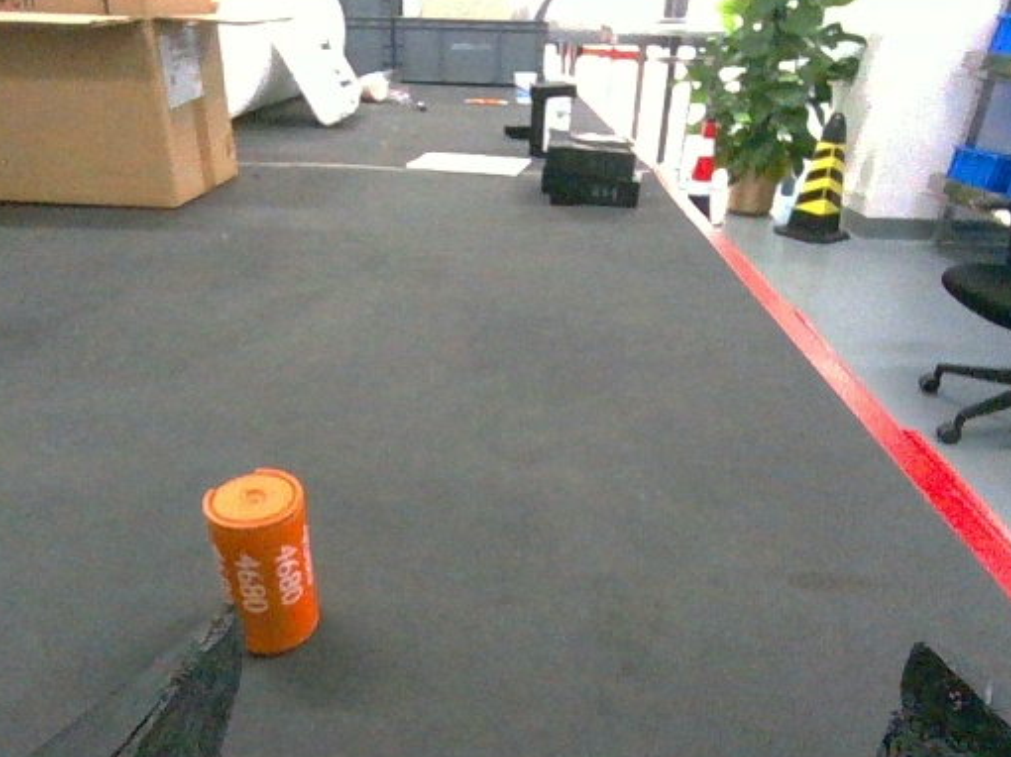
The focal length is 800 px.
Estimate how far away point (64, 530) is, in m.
0.477
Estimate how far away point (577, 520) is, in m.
0.504
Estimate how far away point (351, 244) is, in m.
1.028
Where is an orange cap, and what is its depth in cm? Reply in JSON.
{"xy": [262, 561], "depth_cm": 36.2}
